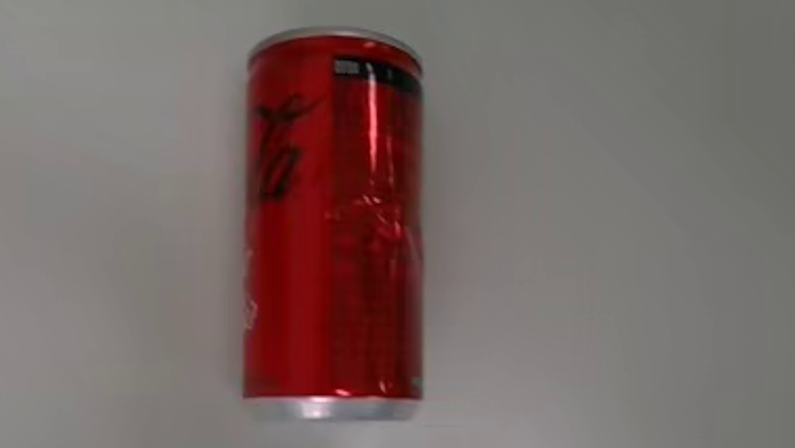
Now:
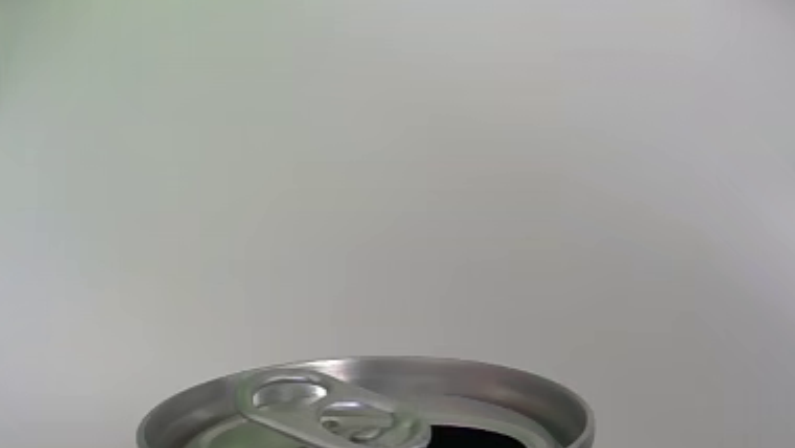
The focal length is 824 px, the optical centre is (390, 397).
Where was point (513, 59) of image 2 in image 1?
out of view
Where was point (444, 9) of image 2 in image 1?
out of view
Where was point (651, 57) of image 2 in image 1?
out of view
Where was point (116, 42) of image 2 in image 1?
out of view
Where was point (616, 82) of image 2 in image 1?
out of view
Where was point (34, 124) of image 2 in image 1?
out of view
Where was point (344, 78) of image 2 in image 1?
out of view
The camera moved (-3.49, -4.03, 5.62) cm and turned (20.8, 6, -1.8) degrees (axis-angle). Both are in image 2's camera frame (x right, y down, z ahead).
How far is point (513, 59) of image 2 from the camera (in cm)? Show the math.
Match in image 1: out of view, so can't triangulate
Estimated depth ≈ 29.9 cm
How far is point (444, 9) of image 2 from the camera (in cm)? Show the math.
Match in image 1: out of view, so can't triangulate
Estimated depth ≈ 30.4 cm
